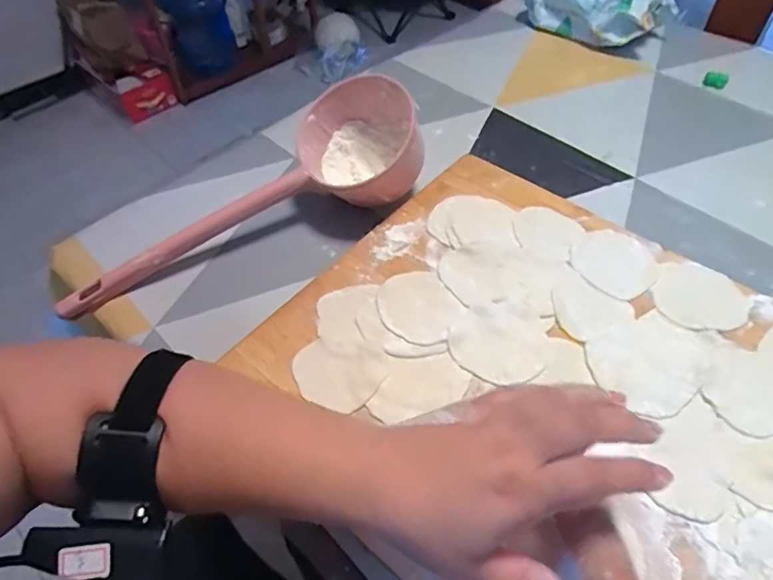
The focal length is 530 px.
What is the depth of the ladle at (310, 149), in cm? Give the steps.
Edges: (76, 318), (385, 74)
Physical span: about 35.6 cm
Span in the image = sqrt((385 - 76)^2 + (318 - 74)^2) = 394 px
Depth = focal length * physical span / span in the image = 530 * 35.6 / 394 = 47.9 cm
